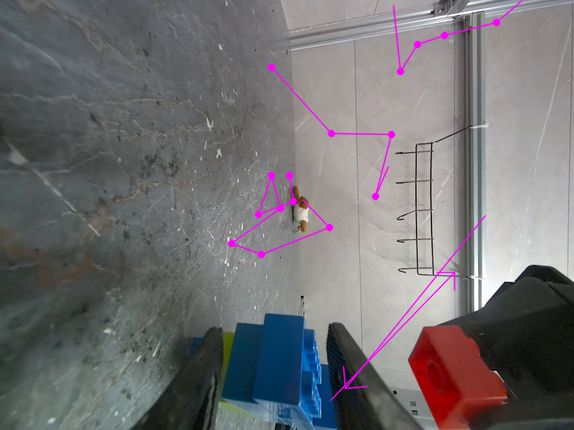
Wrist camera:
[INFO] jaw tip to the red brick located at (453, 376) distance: 3.2 inches
